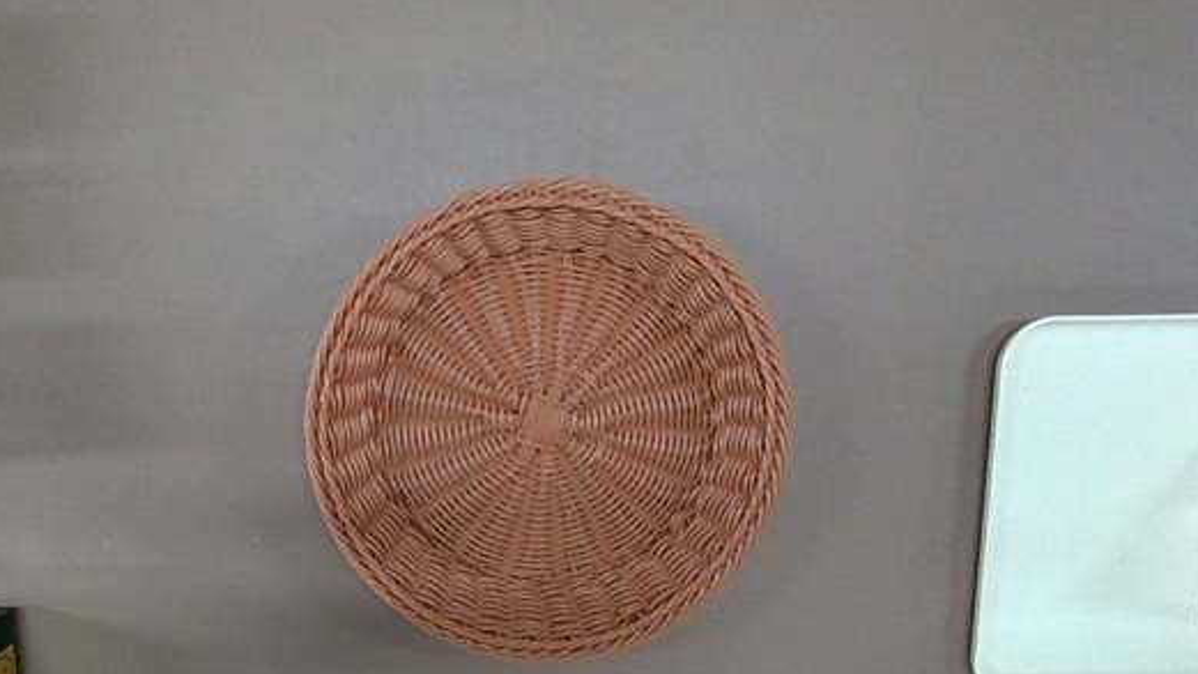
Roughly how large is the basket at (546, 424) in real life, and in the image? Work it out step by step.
Real size ≈ 29.1 cm
Opposite edges: (306, 419), (789, 419)
Size in pixels = 789 − 306 = 483 px
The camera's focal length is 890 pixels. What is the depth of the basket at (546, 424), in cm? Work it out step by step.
Distance from the camera = focal length × real size ÷ size in pixels = 890 × 29.1 ÷ 483 = 53.6 cm
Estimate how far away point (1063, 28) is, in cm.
55.0
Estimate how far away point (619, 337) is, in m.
0.573
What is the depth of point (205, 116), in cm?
56.5
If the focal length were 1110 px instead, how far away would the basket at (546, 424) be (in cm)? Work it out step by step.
Distance from the camera = focal length × real size ÷ size in pixels = 1110 × 29.1 ÷ 483 = 66.9 cm
